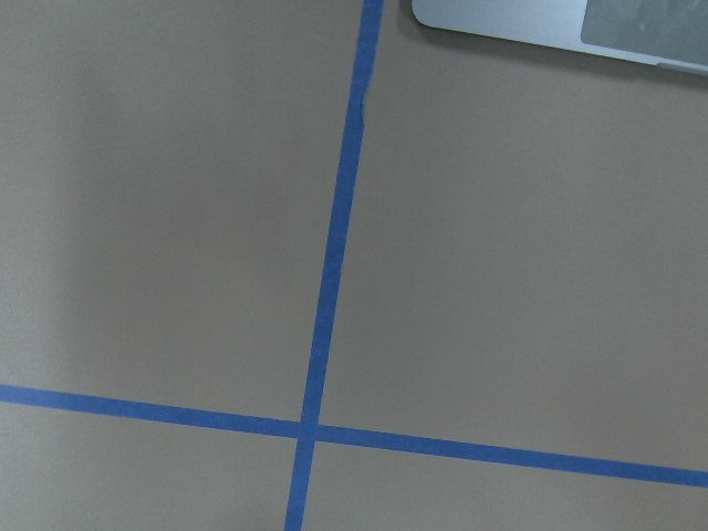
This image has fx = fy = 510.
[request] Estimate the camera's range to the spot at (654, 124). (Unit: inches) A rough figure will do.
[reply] I'd estimate 11 in.
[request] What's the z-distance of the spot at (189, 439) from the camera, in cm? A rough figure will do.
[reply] The depth is 29 cm.
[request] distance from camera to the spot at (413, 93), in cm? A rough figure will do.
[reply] It's 26 cm away.
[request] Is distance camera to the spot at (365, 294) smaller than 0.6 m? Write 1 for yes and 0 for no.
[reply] 1
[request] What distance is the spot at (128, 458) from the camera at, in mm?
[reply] Estimated at 291 mm.
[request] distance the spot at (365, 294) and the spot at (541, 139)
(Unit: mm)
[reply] I get 124 mm.
